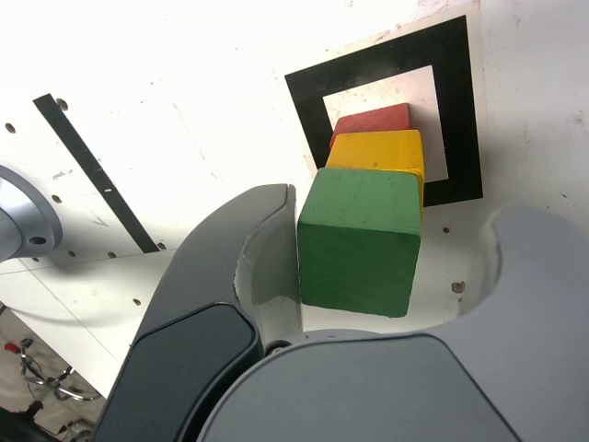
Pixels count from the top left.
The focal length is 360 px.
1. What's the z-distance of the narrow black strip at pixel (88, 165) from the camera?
288 mm
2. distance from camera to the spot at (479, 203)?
227 mm
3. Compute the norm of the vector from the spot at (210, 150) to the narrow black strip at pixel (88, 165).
113 mm
